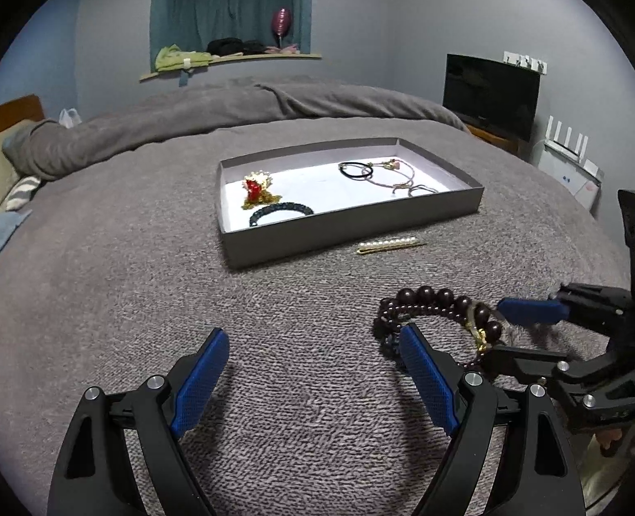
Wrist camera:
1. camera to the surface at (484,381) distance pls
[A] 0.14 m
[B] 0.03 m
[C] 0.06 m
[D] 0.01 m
C
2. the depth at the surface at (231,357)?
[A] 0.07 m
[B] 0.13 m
B
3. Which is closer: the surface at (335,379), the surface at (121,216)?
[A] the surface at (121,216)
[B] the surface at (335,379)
B
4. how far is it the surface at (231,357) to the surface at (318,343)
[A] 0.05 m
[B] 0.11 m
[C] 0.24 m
A
